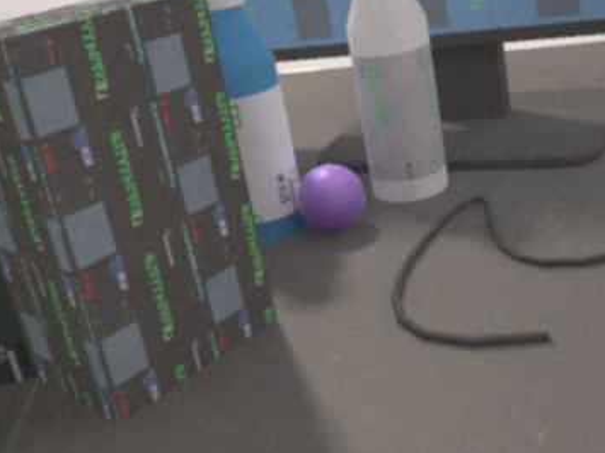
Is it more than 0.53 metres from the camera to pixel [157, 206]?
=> no
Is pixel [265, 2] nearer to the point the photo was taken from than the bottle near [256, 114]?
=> no
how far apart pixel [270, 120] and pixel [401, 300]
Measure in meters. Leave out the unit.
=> 0.147
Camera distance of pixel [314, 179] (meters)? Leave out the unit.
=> 0.501
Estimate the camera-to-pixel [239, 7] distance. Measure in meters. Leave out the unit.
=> 0.486
